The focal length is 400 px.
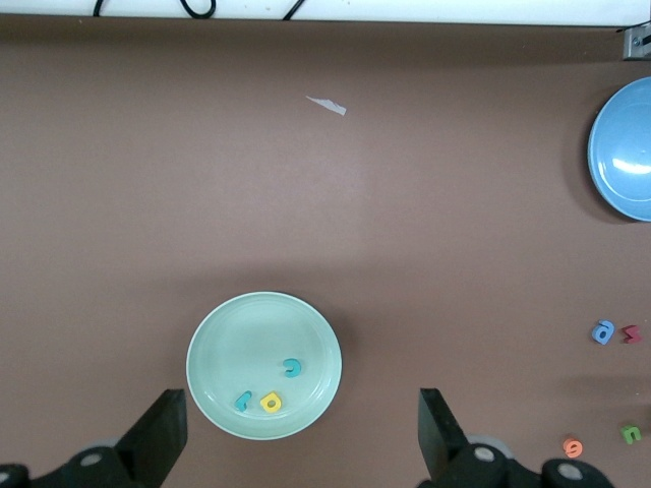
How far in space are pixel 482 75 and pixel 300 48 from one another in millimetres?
248

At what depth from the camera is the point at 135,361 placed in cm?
51.8

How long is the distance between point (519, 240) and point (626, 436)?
346mm

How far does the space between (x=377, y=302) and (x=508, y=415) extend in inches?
10.23

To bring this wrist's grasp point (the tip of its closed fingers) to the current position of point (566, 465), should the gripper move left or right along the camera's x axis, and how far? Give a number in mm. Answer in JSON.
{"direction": "right", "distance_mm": 68}

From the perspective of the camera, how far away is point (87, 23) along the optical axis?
48.2 cm

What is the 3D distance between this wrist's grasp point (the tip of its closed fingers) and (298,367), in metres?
0.378

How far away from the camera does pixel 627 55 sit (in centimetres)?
54.1

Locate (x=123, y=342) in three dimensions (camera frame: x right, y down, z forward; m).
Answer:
(-0.269, 0.123, 0.514)

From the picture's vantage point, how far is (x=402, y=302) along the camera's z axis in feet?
1.786

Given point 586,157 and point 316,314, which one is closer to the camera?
point 316,314

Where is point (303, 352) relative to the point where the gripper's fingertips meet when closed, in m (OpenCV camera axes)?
(-0.023, 0.078, 0.367)

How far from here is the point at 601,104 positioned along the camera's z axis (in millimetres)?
549

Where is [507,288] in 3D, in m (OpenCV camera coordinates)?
(0.253, 0.057, 0.556)

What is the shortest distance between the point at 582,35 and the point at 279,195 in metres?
0.472

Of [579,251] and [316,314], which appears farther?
[579,251]

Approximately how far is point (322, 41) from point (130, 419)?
56.1 cm

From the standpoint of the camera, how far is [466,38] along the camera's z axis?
1.723ft

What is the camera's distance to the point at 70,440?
517mm

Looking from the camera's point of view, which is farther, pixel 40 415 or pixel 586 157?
pixel 586 157

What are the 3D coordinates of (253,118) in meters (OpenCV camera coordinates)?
(-0.097, -0.168, 0.509)

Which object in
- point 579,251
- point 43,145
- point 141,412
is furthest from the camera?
point 579,251

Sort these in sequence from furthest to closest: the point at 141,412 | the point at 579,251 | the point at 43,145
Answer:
the point at 579,251, the point at 141,412, the point at 43,145

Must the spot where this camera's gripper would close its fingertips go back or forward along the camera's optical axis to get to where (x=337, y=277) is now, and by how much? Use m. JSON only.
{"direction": "forward", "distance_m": 0.370}

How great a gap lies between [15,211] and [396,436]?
585 mm

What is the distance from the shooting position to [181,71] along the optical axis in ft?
1.629

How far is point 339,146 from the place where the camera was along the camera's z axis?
20.52 inches
